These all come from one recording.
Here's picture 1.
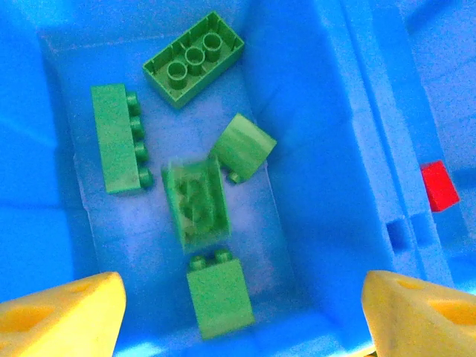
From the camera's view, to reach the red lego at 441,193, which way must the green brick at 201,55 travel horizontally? right
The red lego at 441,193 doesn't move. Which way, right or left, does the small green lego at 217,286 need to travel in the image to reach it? right
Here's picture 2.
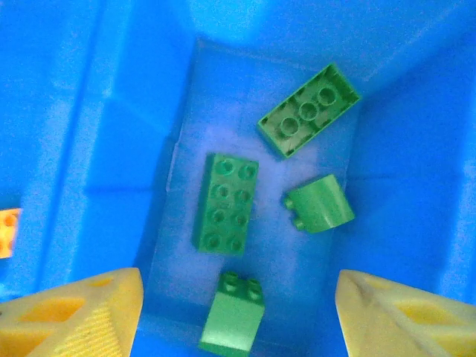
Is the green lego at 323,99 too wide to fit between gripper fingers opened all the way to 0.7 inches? yes
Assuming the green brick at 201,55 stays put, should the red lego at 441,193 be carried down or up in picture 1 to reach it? up
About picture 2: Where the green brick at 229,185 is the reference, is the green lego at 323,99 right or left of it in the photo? right
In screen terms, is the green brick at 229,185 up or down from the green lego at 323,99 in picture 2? down
